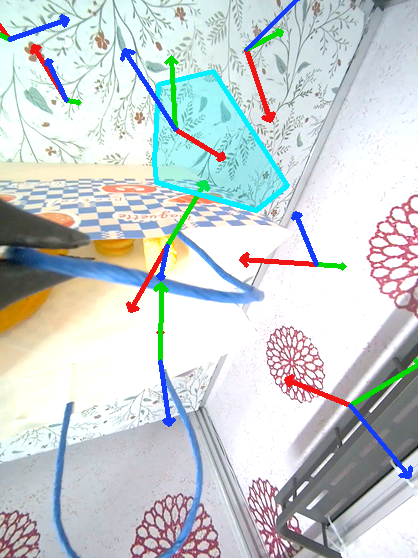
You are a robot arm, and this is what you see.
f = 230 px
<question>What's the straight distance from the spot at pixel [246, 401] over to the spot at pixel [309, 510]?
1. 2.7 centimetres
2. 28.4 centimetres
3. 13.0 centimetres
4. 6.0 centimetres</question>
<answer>2</answer>
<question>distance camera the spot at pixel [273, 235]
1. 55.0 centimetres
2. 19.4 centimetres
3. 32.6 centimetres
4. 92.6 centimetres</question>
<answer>2</answer>
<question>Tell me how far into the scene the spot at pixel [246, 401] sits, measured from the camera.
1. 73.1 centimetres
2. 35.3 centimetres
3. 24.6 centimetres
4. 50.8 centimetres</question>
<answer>1</answer>
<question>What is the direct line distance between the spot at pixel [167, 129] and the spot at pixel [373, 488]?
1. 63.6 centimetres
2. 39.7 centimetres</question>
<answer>1</answer>
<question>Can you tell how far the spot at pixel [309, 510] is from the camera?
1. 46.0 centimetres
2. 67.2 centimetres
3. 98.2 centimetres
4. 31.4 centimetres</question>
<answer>1</answer>
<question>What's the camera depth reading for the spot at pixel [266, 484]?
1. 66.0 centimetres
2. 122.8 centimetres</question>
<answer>1</answer>
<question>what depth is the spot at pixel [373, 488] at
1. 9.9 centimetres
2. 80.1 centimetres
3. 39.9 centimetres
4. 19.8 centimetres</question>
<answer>3</answer>
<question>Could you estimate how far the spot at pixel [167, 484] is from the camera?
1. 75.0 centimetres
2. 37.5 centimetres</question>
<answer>1</answer>
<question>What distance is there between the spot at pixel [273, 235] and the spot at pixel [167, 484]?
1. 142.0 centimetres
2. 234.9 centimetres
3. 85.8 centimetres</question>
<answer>3</answer>
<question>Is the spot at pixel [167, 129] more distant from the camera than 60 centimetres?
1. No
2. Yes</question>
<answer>1</answer>
